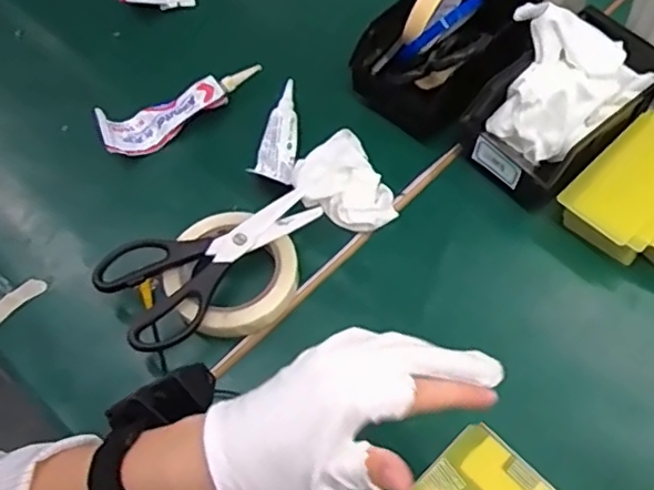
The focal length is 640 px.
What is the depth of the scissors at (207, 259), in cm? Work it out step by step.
Edges: (127, 332), (322, 213)
Real span across the line of sight ~ 19.2 cm
Span in pixels = sqrt((322 - 127)**2 + (332 - 213)**2) = 228 px
Depth = focal length * real span / span in pixels = 640 * 19.2 / 228 = 53.9 cm
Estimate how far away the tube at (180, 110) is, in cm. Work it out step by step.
Edges: (95, 117), (262, 68)
Real span across the line of sight ~ 17.2 cm
Span in pixels = sqrt((262 - 95)**2 + (117 - 68)**2) = 174 px
Depth = focal length * real span / span in pixels = 640 * 17.2 / 174 = 63.3 cm
